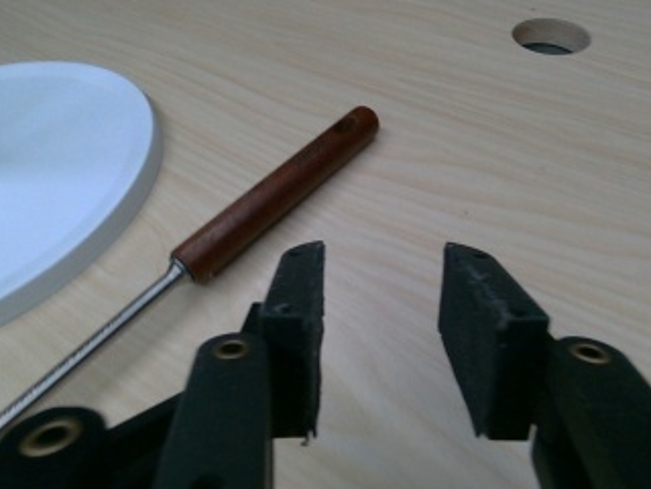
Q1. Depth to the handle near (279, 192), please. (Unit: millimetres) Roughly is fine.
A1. About 201 mm from the camera.

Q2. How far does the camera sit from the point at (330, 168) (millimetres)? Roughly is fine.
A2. About 218 mm from the camera.

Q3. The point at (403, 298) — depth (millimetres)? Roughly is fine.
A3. Depth: 179 mm.

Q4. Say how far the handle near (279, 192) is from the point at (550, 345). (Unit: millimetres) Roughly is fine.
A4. Around 148 mm.

